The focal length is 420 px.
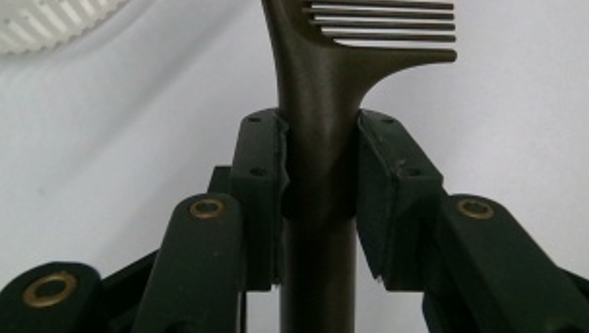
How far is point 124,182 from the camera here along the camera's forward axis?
0.554ft

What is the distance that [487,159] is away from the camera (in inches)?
7.05

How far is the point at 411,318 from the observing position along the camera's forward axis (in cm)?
16.2

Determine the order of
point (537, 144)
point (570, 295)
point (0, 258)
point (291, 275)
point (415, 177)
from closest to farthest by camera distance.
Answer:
point (570, 295) → point (415, 177) → point (291, 275) → point (0, 258) → point (537, 144)

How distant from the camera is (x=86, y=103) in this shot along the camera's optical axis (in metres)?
0.177

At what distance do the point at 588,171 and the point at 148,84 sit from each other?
192 millimetres

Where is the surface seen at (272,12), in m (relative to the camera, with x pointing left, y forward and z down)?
(0.005, 0.089, -0.033)

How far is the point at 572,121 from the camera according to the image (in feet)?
0.608

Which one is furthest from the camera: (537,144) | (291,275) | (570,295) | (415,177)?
(537,144)

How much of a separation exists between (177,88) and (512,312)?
6.25 inches

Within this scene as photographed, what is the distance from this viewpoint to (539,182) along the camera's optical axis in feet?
0.583

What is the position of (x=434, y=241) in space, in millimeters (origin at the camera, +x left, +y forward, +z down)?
(-25, 75, 13)

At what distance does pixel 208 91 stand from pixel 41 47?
0.076m

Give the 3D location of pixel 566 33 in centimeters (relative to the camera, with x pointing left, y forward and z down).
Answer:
(-12.9, 19.7, -6.3)

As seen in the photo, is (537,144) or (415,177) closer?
(415,177)

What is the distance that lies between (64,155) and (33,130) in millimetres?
18

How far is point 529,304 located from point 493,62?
165 mm

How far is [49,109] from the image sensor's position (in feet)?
0.575

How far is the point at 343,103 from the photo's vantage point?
9.4cm

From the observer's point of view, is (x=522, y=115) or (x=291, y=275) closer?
(x=291, y=275)

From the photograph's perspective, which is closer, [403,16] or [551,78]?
[403,16]

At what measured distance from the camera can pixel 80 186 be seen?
168mm

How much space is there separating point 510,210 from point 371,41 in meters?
0.117
